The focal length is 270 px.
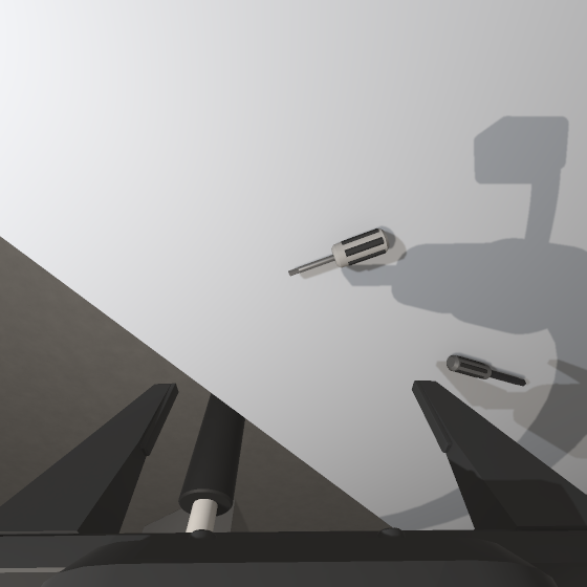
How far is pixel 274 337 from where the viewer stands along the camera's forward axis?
307 millimetres

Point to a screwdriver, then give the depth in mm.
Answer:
(352, 251), 235 mm

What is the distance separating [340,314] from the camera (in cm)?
29.5

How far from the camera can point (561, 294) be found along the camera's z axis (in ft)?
0.95

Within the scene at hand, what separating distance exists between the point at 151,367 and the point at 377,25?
128.0 cm

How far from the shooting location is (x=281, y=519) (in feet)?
6.04

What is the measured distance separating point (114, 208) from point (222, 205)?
0.311ft

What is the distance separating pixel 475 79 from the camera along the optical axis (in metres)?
0.20

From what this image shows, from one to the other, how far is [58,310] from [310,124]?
1.22m

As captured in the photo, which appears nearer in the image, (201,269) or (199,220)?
(199,220)

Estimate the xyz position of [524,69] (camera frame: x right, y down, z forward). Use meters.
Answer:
(0.171, -0.165, 0.197)

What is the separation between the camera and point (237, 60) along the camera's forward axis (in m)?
0.19

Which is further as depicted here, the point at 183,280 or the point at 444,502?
the point at 444,502

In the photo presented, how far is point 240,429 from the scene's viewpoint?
1.799ft

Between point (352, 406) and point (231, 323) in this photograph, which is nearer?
point (231, 323)

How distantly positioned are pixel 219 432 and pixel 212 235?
421 millimetres

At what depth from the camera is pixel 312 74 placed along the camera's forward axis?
0.20 metres

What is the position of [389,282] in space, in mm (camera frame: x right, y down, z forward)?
(100, -11, 278)
